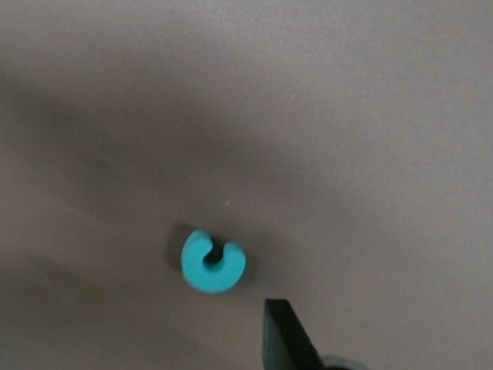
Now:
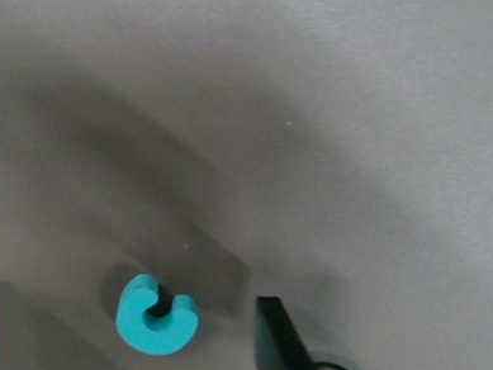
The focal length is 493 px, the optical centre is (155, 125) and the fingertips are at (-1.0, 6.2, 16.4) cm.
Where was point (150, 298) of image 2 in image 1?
[205, 248]
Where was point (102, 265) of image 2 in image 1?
[164, 225]
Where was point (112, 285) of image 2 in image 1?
[175, 241]
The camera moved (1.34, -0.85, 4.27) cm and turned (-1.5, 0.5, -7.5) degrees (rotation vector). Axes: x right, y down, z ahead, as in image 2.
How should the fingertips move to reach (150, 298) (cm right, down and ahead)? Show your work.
Match in image 1: (205, 248)
Lens distortion: small
Without the rotation = (205, 248) rotated by (1.5, -0.5, 7.5) degrees = (185, 239)
Parallax in y = 239 - 298 = -59 px
Pixels from centre = 239 - 125 = 114 px
Depth = (focal length × move down - pixels from centre × move ahead) / parallax = (493 × (-0.85) - 114 × 4.27) / (-59) = (-419.05 - 486.78) / (-59) = -905.83 / (-59) = 15.4 cm
Right of the camera = (x - centre x) × depth / focal length = (150 - 155) × 15.4 / 493 = -0.2 cm
Down from the camera = (y - centre y) × depth / focal length = (298 - 125) × 15.4 / 493 = 5.4 cm
From the fingertips = (right, down, depth) - fingertips = (-0.2, 5.4, 15.4) - (-1.0, 6.2, 16.4) = (0.8, -0.8, -1.0) cm
Would the fingertips close on that exact spot? yes
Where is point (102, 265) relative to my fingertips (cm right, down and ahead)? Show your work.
Match in image 1: (164, 225)
Lens distortion: small
Without the rotation = (164, 225) rotated by (1.5, -0.5, 7.5) degrees = (147, 212)
Parallax in y = 212 - 265 = -53 px
Pixels from centre = 212 - 125 = 87 px
Depth = (focal length × move down - pixels from centre × move ahead) / parallax = (493 × (-0.85) - 87 × 4.27) / (-53) = (-419.05 - 371.49) / (-53) = -790.54 / (-53) = 14.9 cm
Right of the camera = (x - centre x) × depth / focal length = (102 - 155) × 14.9 / 493 = -1.6 cm
Down from the camera = (y - centre y) × depth / focal length = (265 - 125) × 14.9 / 493 = 4.2 cm
From the fingertips = (right, down, depth) - fingertips = (-1.6, 4.2, 14.9) - (-1.0, 6.2, 16.4) = (-0.6, -2.0, -1.5) cm
Would the fingertips close on that exact spot? no
